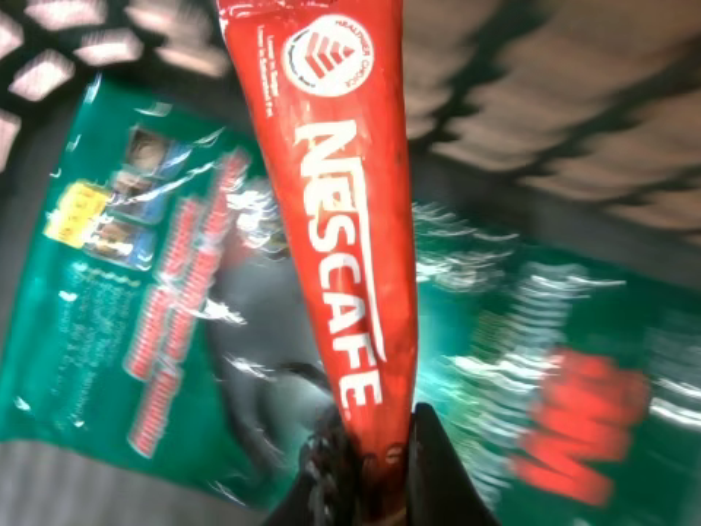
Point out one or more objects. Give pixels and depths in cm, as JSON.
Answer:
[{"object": "red sachet", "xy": [342, 219], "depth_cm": 6.8}, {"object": "green packet", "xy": [110, 336], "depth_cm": 18.5}]

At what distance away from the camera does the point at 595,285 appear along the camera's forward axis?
0.580ft

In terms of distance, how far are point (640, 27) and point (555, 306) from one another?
115 mm

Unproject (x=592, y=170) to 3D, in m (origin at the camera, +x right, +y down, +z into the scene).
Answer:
(0.075, -0.029, 0.141)

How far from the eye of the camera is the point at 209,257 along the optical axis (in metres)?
0.18

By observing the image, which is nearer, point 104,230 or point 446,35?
point 446,35

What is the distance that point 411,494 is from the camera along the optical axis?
2.39 inches

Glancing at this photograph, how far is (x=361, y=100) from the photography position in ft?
0.22

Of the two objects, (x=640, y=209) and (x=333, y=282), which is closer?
(x=333, y=282)

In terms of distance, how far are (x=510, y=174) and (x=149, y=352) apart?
0.487ft

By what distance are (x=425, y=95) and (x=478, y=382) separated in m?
0.11

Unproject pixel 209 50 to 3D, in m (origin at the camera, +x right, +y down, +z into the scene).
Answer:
(-0.046, -0.070, 0.159)

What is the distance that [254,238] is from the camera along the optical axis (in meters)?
0.18

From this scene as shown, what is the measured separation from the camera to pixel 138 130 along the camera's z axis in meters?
0.18

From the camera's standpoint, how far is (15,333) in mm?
185

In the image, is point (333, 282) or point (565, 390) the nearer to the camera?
point (333, 282)

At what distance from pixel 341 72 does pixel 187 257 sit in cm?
13.5

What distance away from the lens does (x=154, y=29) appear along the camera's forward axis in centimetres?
15.6
